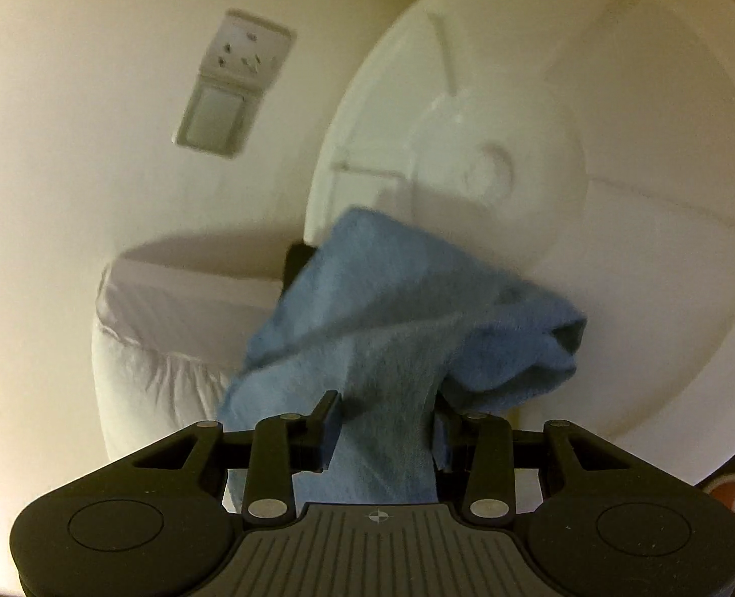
From where the picture was taken, the spot at column 121, row 277 is about 41.3 centimetres away.
Between the spot at column 454, row 223 and the spot at column 282, row 482, the distance is 24.2 centimetres.
The camera is separated from the spot at column 389, row 131 by 33.5 centimetres.
Measured from the camera, the spot at column 667, row 327 is 14.9 centimetres away.
Given the spot at column 60, row 362 and the spot at column 282, row 482, the farther one from the lens is the spot at column 60, row 362.
Going straight from the spot at column 667, row 327 to the spot at column 121, row 277 covers 54.2 centimetres.
The estimated depth of the spot at column 694, row 332 from the camera is 13.5 centimetres.
